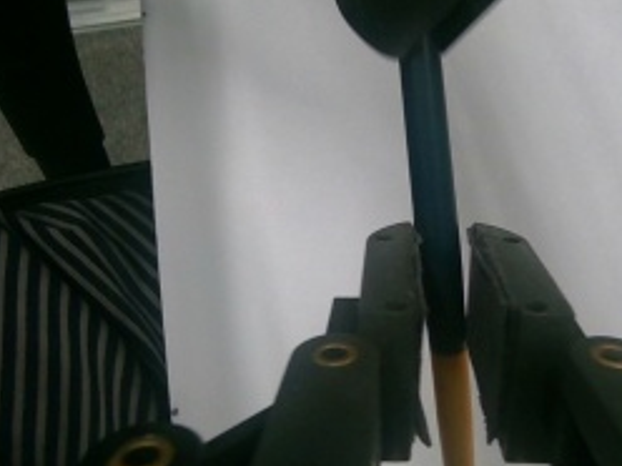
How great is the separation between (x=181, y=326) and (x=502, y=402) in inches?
5.69

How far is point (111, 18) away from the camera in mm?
1000

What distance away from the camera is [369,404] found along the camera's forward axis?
64 mm

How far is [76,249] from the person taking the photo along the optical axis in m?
0.319

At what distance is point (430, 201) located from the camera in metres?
0.099

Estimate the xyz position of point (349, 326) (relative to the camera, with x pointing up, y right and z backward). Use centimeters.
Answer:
(-1.5, 0.6, -8.7)

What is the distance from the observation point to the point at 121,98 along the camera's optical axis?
0.947 meters

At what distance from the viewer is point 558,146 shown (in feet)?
0.737

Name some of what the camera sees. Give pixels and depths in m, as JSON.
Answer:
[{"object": "paintbrush", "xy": [435, 176], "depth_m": 0.097}]

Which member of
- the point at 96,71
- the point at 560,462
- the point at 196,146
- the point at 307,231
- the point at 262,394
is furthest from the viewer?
the point at 96,71

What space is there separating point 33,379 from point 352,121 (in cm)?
18.7

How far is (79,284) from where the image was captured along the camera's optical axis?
30.8 cm

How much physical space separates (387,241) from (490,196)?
0.124 m

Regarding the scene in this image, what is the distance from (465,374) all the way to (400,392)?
0.121ft

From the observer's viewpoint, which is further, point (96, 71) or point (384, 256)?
point (96, 71)

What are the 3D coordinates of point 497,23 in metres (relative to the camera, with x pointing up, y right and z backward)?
(0.104, 0.093, -0.262)

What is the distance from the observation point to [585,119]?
0.231 metres

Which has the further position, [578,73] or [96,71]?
[96,71]
